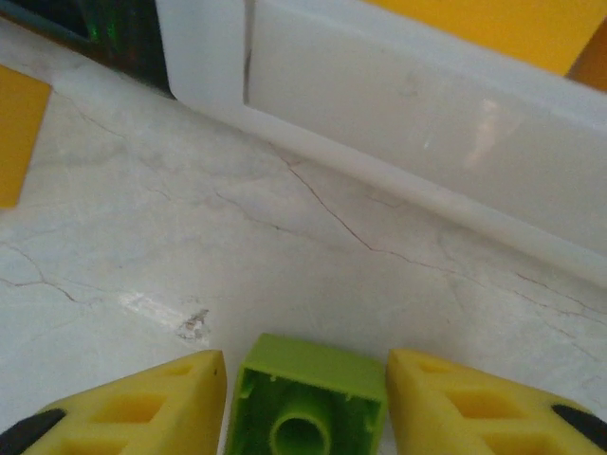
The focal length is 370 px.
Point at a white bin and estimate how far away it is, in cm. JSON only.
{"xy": [408, 123], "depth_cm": 5.6}
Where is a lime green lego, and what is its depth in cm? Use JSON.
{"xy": [308, 393], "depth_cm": 8.4}
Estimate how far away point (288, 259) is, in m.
0.10
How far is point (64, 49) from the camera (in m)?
0.11
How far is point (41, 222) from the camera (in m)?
0.11
